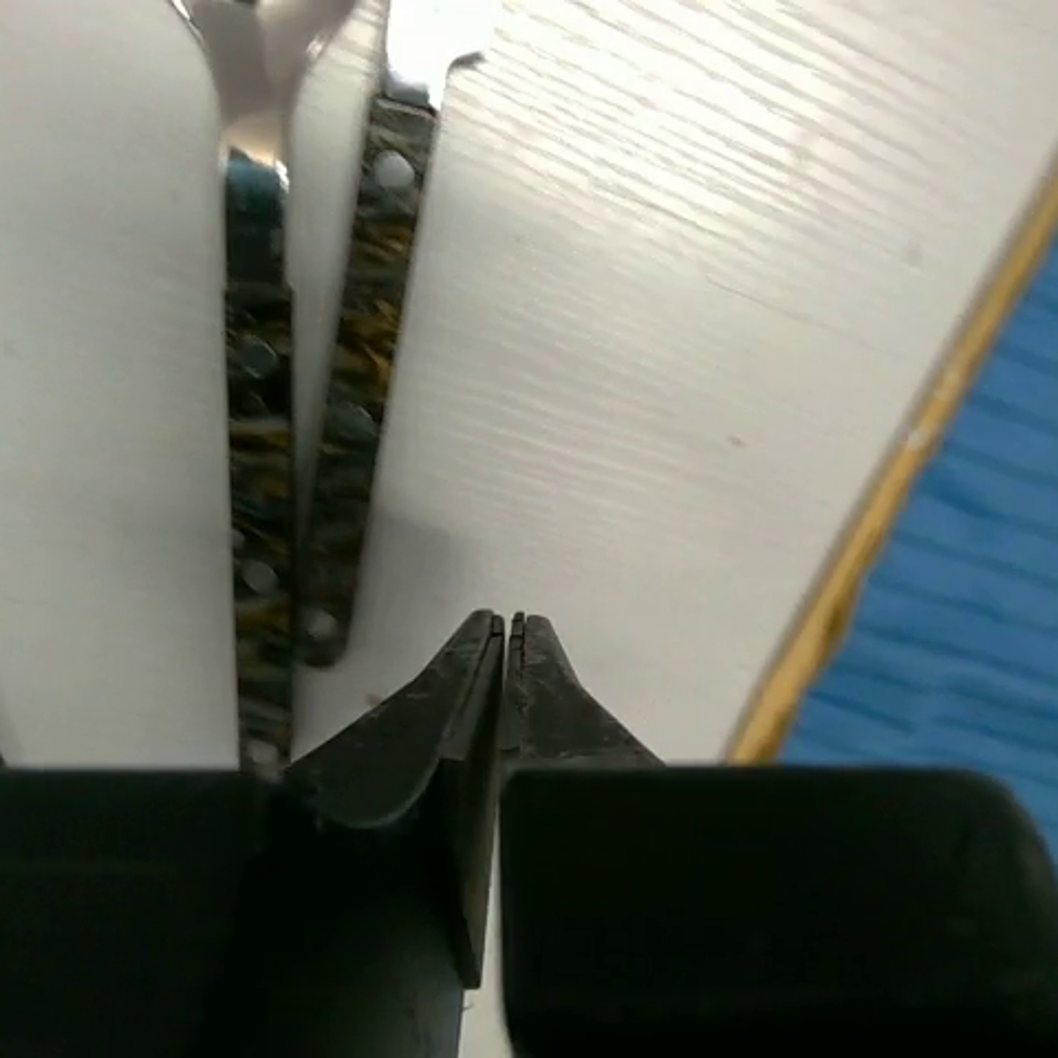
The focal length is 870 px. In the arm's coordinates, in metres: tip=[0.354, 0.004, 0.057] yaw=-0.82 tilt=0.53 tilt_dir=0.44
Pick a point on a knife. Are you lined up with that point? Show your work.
Knife: pixel (430, 34)
Going straight down, the gripper lands at: (481, 539)
Offset right in the image ~ -0.006 m
Offset up in the image ~ 0.096 m
Image right, in the arm's axes = (cos(yaw), sin(yaw)) = (cos(-0.82), sin(-0.82)) = (0.682, -0.731)
Image up, in the arm's axes = (-sin(yaw), cos(yaw)) = (0.731, 0.682)
Move = offset right * image right + offset up * image up = -0.006 * (0.682, -0.731) + 0.096 * (0.731, 0.682) = (0.066, 0.070) m
Goal = tip + move = (0.354, 0.004) + (0.066, 0.070) = (0.420, 0.074) m
Length of the move = sqrt(0.066**2 + 0.070**2) = 0.096 m
Lined up (within 0.02 m)? 0.096 >= 0.02, so no
